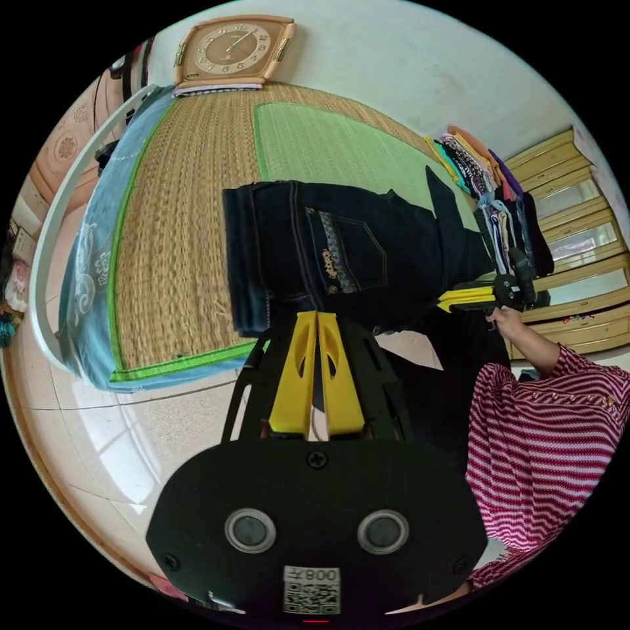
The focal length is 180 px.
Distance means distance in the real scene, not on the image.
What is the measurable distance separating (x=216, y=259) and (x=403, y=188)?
2.037 feet

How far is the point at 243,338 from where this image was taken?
0.24m

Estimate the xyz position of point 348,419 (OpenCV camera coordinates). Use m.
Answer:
(0.011, 0.037, 0.065)

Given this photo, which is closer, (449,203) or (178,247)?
(178,247)

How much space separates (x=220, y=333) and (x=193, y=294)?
2.79 inches

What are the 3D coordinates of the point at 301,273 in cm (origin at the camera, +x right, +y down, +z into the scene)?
(-2.5, -6.9, 25.9)

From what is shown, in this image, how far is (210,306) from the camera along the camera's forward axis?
238 millimetres

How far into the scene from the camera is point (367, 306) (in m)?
0.30

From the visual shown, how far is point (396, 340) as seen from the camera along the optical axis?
114.7 cm

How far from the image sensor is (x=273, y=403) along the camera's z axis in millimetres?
70

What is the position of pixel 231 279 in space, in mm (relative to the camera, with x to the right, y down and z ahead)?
(-114, -54, 220)

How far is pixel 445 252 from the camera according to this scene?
1.639 ft

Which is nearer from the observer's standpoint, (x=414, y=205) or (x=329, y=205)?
(x=329, y=205)

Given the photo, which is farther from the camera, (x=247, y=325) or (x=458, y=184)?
(x=458, y=184)

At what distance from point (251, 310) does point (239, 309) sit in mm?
15

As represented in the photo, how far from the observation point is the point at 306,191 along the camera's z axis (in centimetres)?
28.0

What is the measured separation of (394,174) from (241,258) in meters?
0.62

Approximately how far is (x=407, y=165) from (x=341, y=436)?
3.013 feet

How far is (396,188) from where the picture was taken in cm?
47.3

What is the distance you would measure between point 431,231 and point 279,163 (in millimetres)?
484

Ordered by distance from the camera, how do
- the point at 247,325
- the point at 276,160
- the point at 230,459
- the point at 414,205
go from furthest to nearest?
the point at 414,205, the point at 276,160, the point at 247,325, the point at 230,459

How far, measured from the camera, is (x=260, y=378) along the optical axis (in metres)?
0.08

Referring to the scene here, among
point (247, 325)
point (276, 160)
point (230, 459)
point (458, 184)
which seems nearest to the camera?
point (230, 459)
